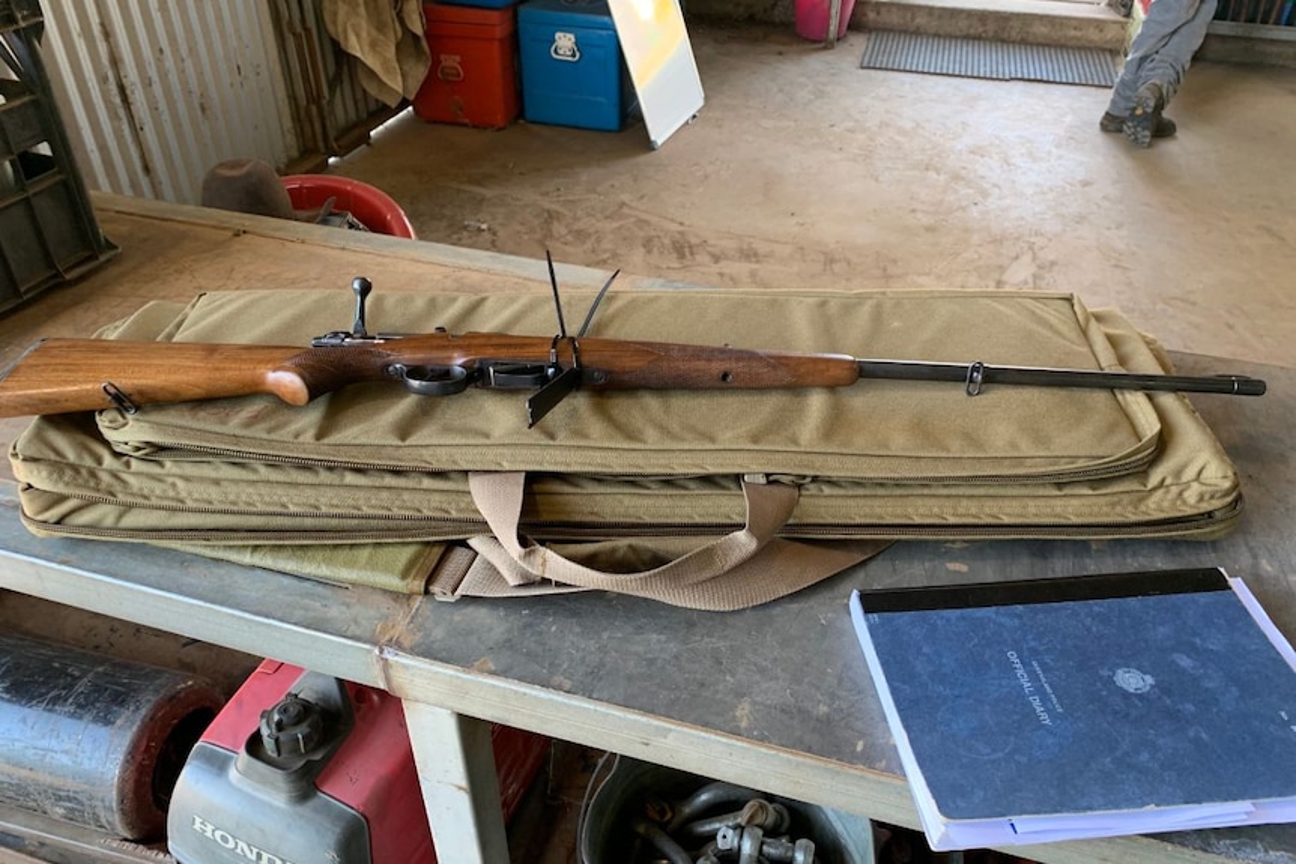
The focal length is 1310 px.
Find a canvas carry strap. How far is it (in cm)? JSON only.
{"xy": [671, 580], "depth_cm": 109.1}
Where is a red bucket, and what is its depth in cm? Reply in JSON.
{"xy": [349, 202], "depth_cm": 233.7}
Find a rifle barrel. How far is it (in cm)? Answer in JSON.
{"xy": [1056, 377], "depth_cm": 117.7}
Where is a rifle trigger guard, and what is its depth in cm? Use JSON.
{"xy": [432, 379], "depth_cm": 118.9}
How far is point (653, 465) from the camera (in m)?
1.13
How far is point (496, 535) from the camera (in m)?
1.10
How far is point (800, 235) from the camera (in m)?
3.20
